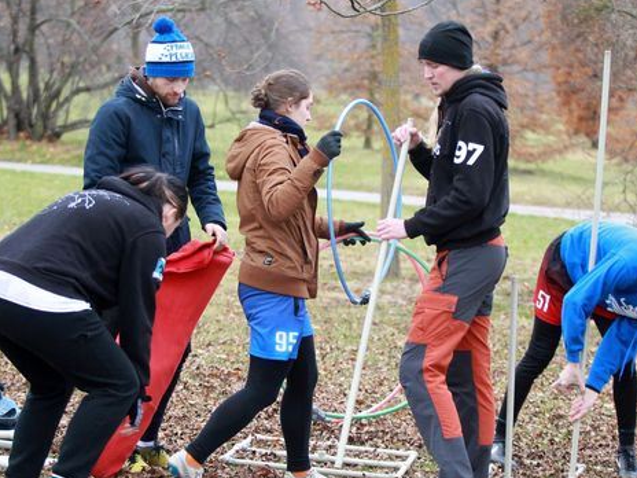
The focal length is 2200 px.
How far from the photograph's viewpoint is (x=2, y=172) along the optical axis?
43593mm

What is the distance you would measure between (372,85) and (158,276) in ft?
147

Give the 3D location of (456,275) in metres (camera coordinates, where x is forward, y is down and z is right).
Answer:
(9.75, 0.16, 0.61)

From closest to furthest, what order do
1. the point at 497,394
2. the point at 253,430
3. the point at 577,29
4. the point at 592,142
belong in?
the point at 253,430
the point at 497,394
the point at 577,29
the point at 592,142

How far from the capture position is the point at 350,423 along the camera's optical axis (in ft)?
40.3

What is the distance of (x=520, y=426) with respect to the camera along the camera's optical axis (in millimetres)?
13743

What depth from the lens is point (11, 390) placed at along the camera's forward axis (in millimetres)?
13845

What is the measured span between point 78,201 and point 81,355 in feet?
2.00

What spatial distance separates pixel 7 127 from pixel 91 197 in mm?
47351

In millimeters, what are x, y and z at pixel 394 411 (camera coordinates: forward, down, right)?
(13056, 1024, 453)

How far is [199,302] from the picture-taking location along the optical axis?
10.5 meters

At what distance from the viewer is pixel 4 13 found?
52.1 metres

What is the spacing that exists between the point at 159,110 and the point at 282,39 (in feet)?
146

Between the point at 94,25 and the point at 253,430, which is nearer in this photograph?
the point at 253,430

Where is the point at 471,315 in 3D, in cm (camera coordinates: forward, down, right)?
(979, 34, 68)

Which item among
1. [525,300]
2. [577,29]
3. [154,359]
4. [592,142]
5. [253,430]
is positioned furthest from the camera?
[592,142]

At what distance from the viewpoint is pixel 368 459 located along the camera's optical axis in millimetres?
11895

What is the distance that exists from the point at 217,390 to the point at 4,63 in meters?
42.2

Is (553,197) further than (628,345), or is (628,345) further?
(553,197)

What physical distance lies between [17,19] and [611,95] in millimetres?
25106

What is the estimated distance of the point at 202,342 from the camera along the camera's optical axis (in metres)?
17.4

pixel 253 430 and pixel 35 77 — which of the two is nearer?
pixel 253 430

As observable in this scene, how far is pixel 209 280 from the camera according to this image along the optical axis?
411 inches
